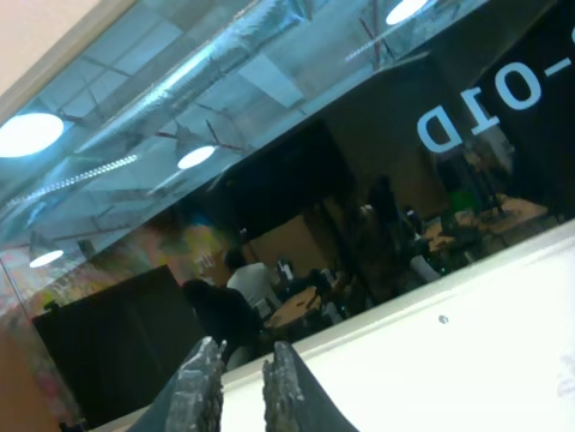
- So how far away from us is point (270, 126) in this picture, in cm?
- 89.8 centimeters or so.
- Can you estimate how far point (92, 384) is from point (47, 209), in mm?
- Around 536 millimeters, point to point.
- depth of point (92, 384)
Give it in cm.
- 108.5 centimeters, roughly.
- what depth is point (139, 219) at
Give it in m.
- It's 1.013 meters away.
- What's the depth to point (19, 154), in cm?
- 97.1 centimeters or so.
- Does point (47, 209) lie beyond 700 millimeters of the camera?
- yes
